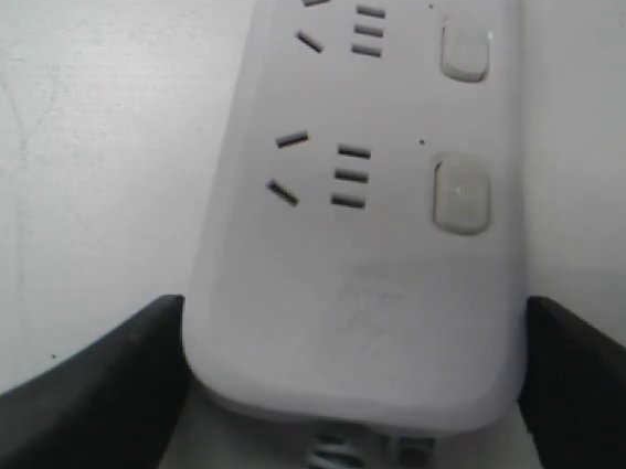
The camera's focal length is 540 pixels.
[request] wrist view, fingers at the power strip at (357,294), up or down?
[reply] up
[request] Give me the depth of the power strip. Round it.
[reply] 0.10 m
